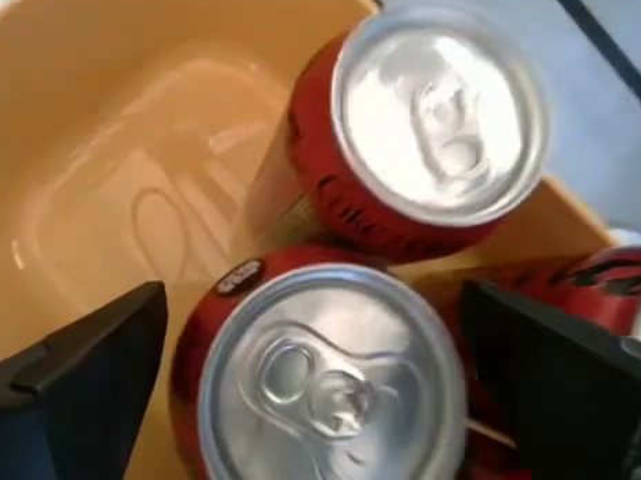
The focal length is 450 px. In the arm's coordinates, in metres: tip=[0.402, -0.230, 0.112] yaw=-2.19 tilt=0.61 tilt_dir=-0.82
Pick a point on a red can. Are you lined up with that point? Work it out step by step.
Red can: at (318, 376)
Where the gripper would land if lowered straight down: (317, 306)
Error right in the image ≈ -0.004 m
Error up in the image ≈ -0.015 m
Image right, in the arm's axes = (cos(yaw), sin(yaw)) = (cos(-2.19), sin(-2.19)) = (-0.580, -0.814)
Image up, in the arm's axes = (-sin(yaw), cos(yaw)) = (0.814, -0.580)
Move = error right · image right + error up · image up = -0.004 · (-0.580, -0.814) + (-0.015) · (0.814, -0.580) = (-0.010, 0.012) m
Goal = tip + move = (0.402, -0.230) + (-0.010, 0.012) = (0.392, -0.218) m
Distance to move = √((-0.010)² + 0.012²) = 0.016 m
Lined up (within 0.02 m)? 0.016 < 0.02, so yes
